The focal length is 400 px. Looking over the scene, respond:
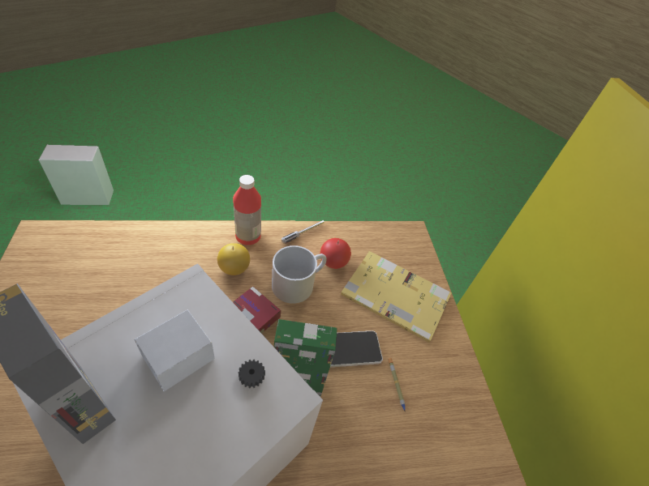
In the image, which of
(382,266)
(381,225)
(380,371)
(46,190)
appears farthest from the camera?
(46,190)

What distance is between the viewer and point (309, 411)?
517mm

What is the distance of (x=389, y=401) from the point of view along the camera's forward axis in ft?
2.444

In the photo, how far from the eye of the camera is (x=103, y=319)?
22.25 inches

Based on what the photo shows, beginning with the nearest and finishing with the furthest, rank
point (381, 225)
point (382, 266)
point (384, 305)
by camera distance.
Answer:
point (384, 305), point (382, 266), point (381, 225)

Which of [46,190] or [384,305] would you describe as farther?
[46,190]

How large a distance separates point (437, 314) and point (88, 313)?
0.713 m

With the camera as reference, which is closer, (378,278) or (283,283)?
(283,283)

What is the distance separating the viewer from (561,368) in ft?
3.182

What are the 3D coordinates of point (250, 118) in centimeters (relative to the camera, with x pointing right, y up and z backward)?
(-47.5, 79.6, -257.0)

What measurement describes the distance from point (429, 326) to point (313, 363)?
0.324 m

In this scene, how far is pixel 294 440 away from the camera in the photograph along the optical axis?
1.836 ft

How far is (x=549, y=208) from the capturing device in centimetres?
100.6

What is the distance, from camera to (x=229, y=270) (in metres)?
0.849

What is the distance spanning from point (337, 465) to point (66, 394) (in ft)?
1.459

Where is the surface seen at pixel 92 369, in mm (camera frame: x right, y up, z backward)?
(-299, -164, -518)

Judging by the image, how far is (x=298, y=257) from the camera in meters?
0.882

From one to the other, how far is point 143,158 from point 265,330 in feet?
5.742

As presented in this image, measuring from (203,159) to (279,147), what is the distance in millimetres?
452

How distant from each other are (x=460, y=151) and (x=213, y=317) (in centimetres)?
239.9

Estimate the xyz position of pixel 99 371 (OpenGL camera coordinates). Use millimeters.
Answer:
(-290, -166, -518)

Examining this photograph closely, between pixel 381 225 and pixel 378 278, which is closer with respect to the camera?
pixel 378 278

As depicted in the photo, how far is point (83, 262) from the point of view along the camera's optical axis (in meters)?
0.862
